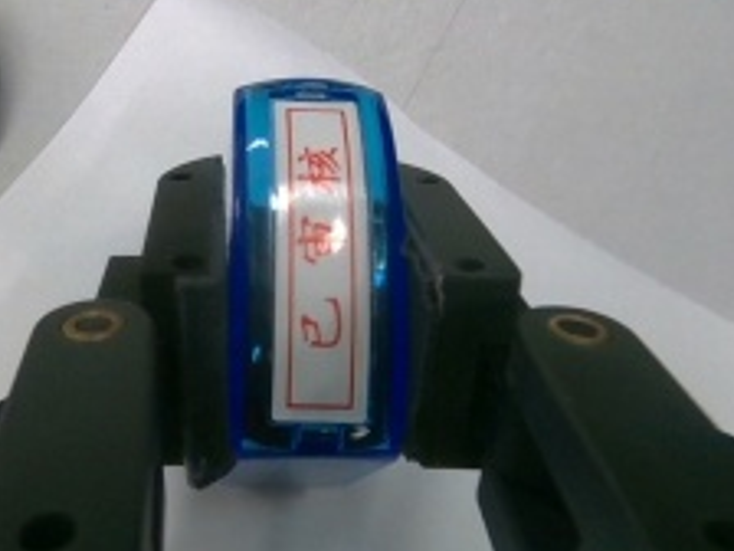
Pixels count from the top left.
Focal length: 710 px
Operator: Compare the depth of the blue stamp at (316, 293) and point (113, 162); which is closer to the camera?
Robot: The blue stamp at (316, 293)
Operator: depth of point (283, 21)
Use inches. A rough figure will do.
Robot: About 6 in
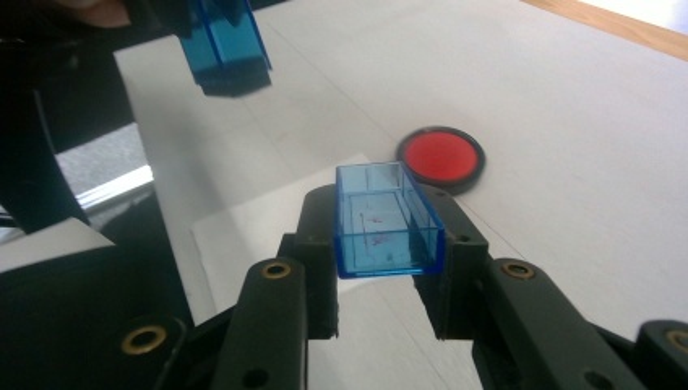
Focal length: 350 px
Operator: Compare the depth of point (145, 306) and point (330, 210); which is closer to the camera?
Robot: Point (330, 210)
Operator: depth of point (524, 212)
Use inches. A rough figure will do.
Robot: About 10 in
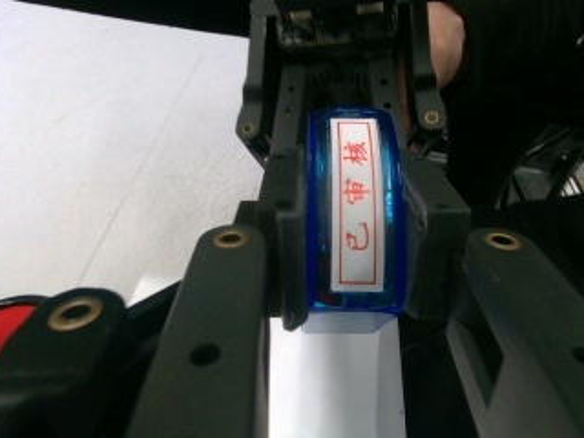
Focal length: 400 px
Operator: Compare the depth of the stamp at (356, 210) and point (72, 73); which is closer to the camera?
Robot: The stamp at (356, 210)
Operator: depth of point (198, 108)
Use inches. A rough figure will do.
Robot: About 15 in
